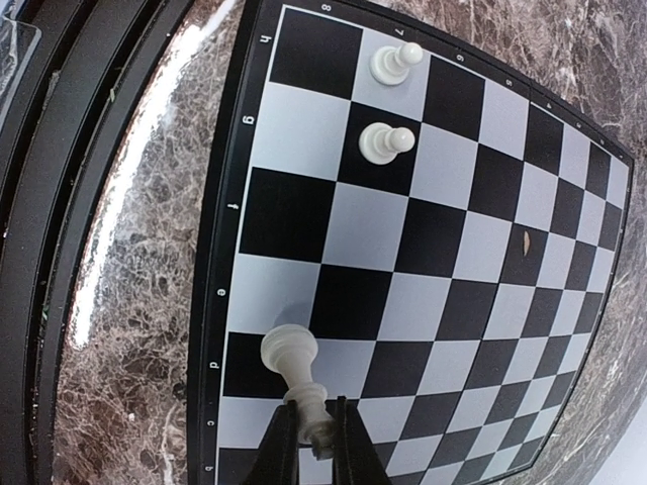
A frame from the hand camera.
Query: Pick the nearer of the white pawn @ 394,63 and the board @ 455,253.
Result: white pawn
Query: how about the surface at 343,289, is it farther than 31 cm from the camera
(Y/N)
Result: N.
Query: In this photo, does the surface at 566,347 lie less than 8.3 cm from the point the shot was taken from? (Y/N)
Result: N.
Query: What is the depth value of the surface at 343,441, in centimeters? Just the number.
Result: 7.0
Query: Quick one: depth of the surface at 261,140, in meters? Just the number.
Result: 0.117
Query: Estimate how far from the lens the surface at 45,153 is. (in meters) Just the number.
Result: 0.110
